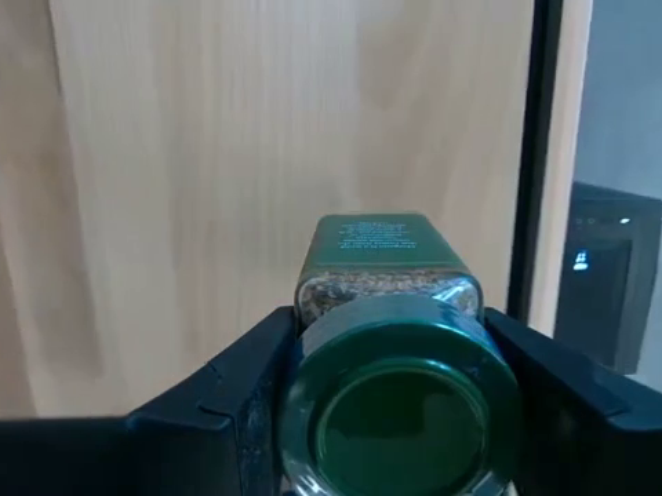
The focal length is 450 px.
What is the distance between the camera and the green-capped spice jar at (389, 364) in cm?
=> 7.0 cm
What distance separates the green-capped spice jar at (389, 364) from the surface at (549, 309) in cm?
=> 18.4 cm
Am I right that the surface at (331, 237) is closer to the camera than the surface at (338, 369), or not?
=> No
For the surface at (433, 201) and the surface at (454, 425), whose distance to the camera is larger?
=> The surface at (433, 201)
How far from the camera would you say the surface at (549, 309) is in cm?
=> 22.2 cm
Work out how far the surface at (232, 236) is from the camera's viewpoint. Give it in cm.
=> 20.2 cm
